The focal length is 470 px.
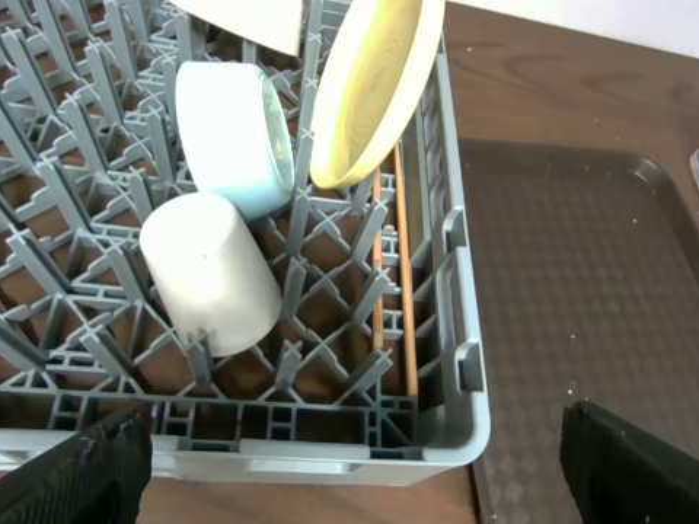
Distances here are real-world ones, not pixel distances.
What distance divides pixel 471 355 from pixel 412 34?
219mm

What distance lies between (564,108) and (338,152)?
342mm

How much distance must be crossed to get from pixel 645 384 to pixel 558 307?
0.096 metres

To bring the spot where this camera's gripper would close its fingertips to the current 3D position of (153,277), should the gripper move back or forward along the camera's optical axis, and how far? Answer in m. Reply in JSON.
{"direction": "forward", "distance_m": 0.179}

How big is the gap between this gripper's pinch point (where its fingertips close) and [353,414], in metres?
0.256

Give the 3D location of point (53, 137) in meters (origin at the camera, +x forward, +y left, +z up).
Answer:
(0.398, 0.251, 0.106)

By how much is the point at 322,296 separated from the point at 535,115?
34.8cm

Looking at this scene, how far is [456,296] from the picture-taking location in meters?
0.311

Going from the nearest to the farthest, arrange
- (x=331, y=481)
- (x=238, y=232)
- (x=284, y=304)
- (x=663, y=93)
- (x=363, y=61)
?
1. (x=238, y=232)
2. (x=331, y=481)
3. (x=284, y=304)
4. (x=363, y=61)
5. (x=663, y=93)

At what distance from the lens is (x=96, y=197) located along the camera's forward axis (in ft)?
1.240

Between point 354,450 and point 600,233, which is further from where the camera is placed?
point 600,233

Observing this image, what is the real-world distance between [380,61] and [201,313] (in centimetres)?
23.0

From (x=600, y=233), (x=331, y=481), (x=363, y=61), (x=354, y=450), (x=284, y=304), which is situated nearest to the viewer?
(x=354, y=450)

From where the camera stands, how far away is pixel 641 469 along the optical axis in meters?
0.067

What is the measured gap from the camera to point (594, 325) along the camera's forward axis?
1.389 ft

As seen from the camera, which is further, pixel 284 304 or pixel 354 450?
pixel 284 304

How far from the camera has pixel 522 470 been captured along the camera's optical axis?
35.1 centimetres

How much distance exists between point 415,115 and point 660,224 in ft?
0.965

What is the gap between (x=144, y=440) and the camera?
9.9 cm

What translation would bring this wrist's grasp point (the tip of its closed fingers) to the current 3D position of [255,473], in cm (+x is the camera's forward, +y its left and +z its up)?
(18.2, 5.4, -9.1)

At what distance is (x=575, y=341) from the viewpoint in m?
0.412

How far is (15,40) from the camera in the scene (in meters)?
0.335

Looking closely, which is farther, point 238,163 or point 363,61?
point 363,61

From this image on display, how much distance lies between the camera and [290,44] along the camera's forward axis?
0.408 meters

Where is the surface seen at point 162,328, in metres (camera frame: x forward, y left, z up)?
(0.344, 0.137, -0.048)

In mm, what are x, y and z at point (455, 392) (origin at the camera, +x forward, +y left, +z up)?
(296, -66, -82)

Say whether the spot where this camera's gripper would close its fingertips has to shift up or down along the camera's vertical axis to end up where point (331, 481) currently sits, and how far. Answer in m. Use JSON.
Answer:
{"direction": "down", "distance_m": 0.109}
